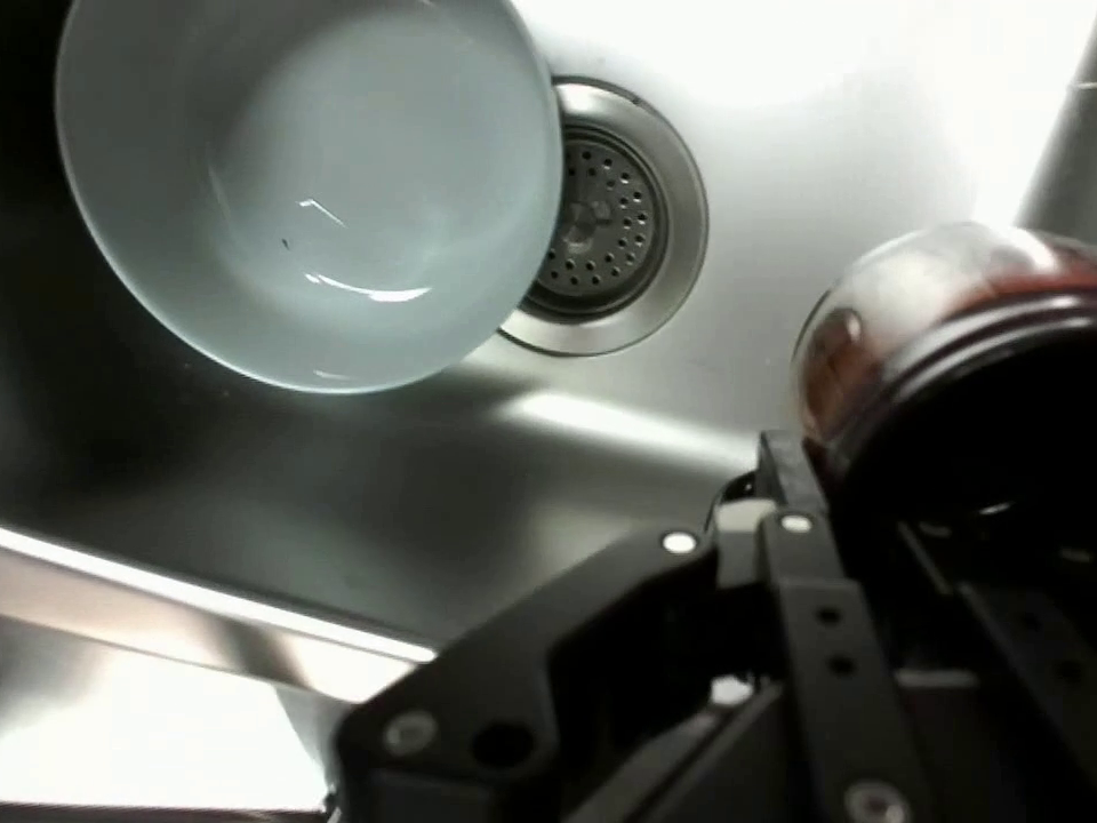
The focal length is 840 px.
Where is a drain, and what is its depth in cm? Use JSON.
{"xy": [603, 230], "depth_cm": 37.0}
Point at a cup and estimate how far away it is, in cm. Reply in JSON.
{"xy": [938, 285], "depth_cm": 15.5}
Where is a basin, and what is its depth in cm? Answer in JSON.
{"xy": [710, 382], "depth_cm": 38.5}
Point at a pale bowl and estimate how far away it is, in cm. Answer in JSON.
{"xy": [346, 230], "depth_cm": 37.2}
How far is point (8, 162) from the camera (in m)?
0.31
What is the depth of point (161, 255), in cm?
33.9
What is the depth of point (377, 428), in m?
0.39
